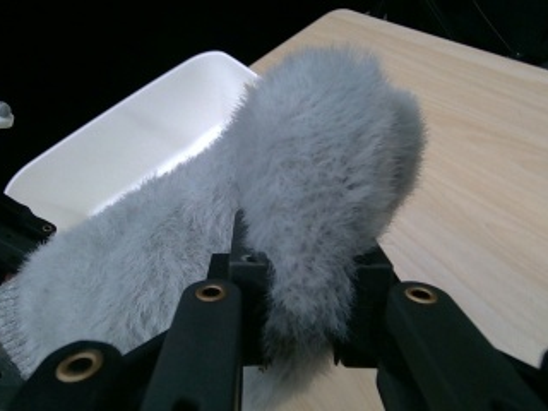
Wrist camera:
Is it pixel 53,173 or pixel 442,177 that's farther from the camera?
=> Pixel 53,173
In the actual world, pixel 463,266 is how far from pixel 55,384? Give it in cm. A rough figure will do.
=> Approximately 30 cm
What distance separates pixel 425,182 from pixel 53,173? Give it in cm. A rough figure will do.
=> Approximately 39 cm
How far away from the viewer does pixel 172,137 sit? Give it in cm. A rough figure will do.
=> Approximately 46 cm
